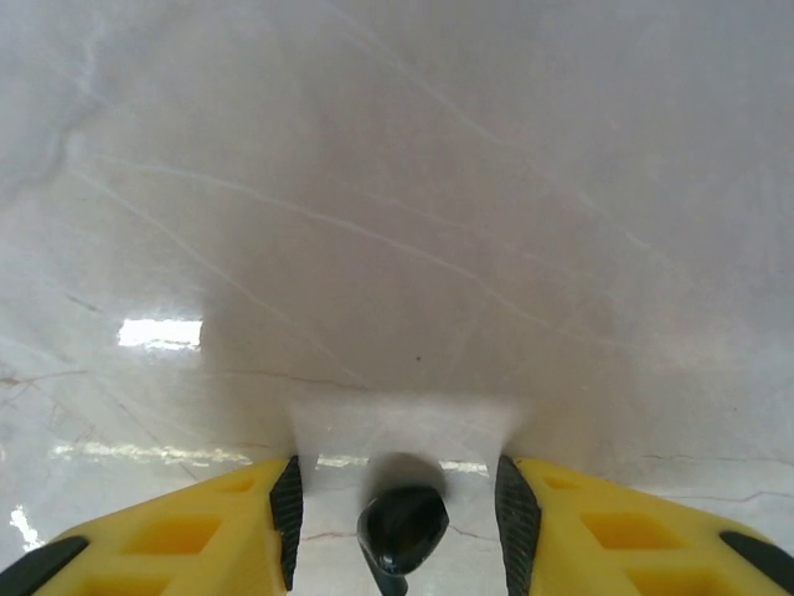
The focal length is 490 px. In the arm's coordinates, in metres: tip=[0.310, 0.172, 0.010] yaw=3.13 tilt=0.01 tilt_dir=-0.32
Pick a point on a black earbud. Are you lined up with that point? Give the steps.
Black earbud: at (403, 524)
Spot straight below the gripper: (398, 483)
Error right in the image ≈ 0.001 m
Error up in the image ≈ -0.002 m
Image right, in the arm's axes = (cos(yaw), sin(yaw)) = (cos(3.13), sin(3.13)) = (-1.000, 0.012)
Image up, in the arm's axes = (-sin(yaw), cos(yaw)) = (-0.012, -1.000)
Move = error right × image right + error up × image up = 0.001 × (-1.000, 0.012) + (-0.002) × (-0.012, -1.000) = (-0.001, 0.002) m
Goal = tip + move = (0.310, 0.172) + (-0.001, 0.002) = (0.309, 0.174) m
Length of the move = √((-0.001)² + 0.002²) = 0.002 m
Lined up (within 0.02 m)? 0.002 < 0.02, so yes
